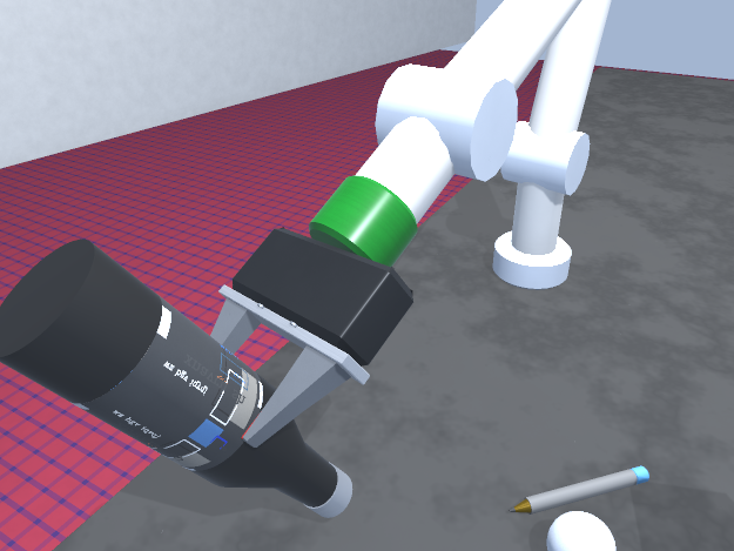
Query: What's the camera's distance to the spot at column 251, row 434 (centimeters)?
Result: 31 centimeters
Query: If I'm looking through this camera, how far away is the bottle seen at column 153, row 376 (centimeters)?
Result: 27 centimeters
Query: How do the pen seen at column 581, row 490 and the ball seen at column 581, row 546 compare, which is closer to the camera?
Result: the ball
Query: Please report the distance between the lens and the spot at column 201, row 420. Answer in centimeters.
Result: 29 centimeters
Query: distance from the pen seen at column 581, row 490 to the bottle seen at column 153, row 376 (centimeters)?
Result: 30 centimeters
